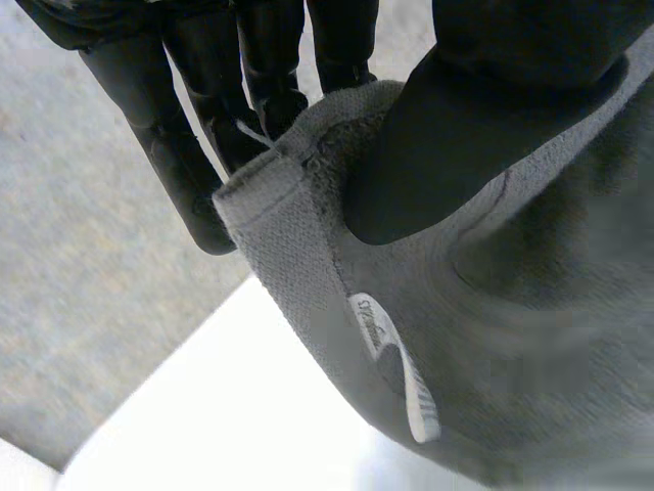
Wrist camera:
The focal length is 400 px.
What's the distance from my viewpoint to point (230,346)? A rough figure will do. 54 centimeters.
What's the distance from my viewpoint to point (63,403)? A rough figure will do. 61 centimeters.
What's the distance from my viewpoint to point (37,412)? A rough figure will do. 59 centimeters.
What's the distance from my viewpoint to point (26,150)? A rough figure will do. 55 centimeters.
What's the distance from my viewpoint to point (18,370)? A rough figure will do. 58 centimeters.
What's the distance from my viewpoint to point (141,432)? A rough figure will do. 52 centimeters.
